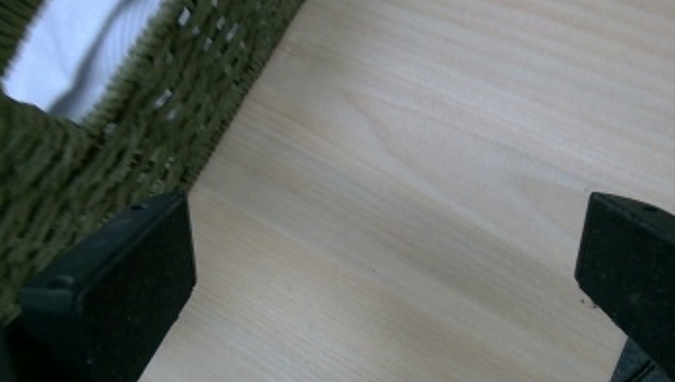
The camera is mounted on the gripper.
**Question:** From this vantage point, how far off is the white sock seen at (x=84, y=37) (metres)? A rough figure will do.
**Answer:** 0.20 m.

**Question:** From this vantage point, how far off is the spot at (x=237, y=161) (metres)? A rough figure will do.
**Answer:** 0.20 m.

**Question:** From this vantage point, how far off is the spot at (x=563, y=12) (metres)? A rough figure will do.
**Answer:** 0.18 m.

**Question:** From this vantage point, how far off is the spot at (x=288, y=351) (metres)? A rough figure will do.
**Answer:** 0.18 m.

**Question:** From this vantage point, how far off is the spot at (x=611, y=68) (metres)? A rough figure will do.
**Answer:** 0.17 m.

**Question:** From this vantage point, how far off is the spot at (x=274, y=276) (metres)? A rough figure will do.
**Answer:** 0.18 m.

